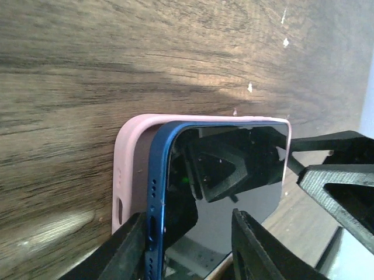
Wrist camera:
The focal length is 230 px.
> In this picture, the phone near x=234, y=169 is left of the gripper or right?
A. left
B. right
B
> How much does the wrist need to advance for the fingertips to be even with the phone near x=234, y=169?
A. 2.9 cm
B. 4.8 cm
A
